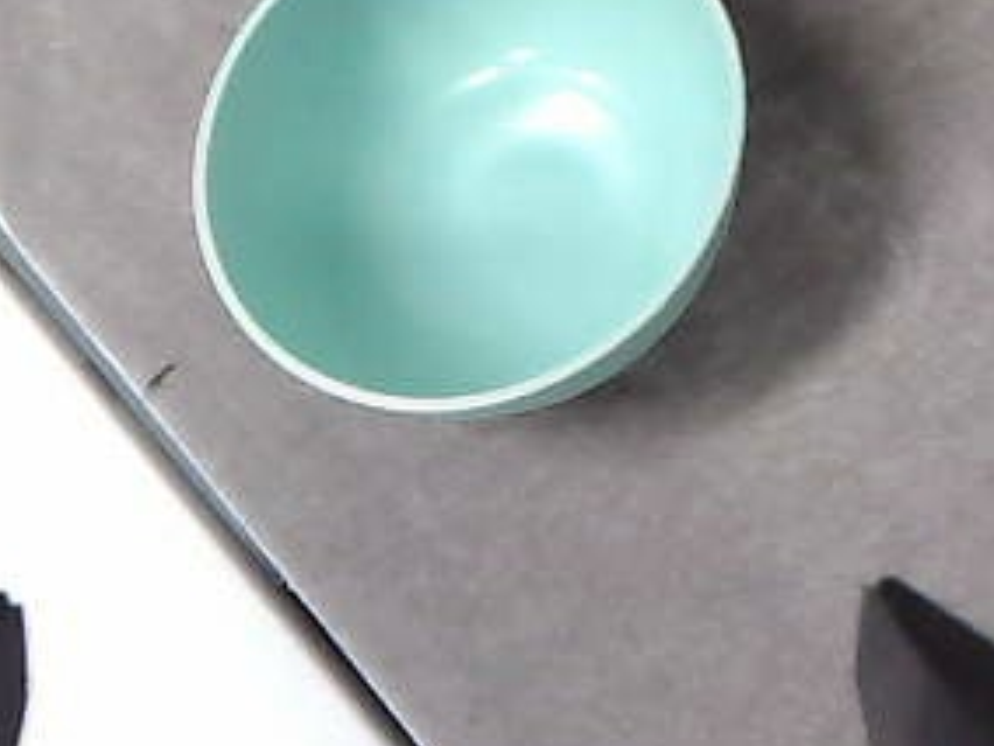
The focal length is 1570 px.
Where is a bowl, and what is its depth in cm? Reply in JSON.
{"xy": [474, 148], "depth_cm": 37.9}
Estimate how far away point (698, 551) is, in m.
0.337
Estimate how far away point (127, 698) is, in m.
0.368
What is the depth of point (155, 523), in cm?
38.1
